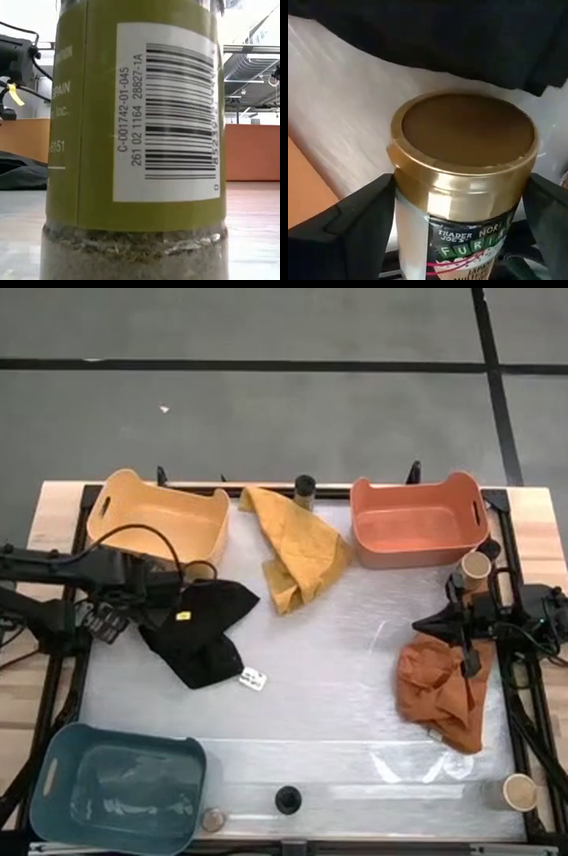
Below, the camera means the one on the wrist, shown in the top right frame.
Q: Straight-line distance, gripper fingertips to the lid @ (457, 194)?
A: Approximately 2.6 cm.
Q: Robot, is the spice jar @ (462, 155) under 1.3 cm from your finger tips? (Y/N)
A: N.
